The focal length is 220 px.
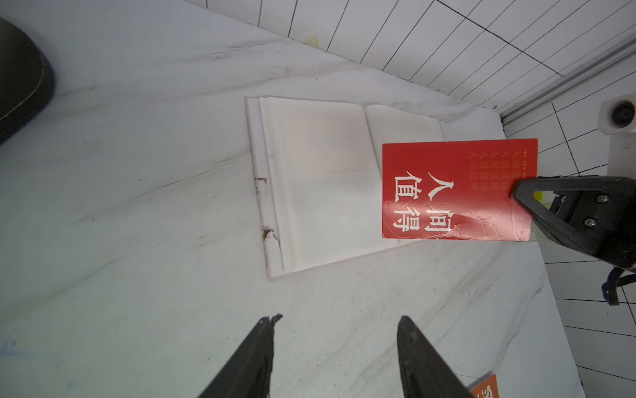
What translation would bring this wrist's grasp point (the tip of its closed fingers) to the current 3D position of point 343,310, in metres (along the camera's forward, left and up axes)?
(0.201, -0.021, -0.087)

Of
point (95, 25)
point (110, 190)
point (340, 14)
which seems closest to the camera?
point (110, 190)

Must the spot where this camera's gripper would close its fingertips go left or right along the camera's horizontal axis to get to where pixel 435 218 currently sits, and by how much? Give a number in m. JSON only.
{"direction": "right", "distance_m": 0.106}

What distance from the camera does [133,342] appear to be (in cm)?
20.4

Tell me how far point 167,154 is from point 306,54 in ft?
0.884

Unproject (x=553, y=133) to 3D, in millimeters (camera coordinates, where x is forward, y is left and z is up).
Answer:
(580, -588, 163)

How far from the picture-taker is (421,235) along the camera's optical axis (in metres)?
0.225

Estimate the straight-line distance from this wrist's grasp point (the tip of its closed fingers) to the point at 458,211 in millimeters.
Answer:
181

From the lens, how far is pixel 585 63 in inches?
20.20

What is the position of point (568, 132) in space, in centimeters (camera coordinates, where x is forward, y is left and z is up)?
(55.5, -60.0, 15.7)

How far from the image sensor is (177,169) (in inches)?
10.08

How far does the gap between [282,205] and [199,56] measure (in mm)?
223

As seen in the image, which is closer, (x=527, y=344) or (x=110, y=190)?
(x=110, y=190)

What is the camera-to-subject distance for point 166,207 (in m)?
0.242

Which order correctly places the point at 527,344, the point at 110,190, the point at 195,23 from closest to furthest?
the point at 110,190 → the point at 195,23 → the point at 527,344

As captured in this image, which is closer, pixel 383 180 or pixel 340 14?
pixel 383 180

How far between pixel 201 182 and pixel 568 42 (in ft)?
2.419

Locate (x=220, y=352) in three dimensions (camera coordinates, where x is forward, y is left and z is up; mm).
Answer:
(230, 111, -147)

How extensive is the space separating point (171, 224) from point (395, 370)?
33.0 cm

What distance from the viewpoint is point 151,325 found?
8.37 inches

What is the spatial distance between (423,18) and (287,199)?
38.9 cm

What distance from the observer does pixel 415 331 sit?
0.082 meters

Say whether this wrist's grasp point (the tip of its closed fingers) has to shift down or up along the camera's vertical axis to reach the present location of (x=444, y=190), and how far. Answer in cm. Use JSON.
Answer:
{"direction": "up", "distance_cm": 5.9}

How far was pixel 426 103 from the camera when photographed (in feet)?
1.626

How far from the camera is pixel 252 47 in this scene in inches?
13.48

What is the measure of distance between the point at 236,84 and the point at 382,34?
0.289 metres

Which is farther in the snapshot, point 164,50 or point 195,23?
point 195,23
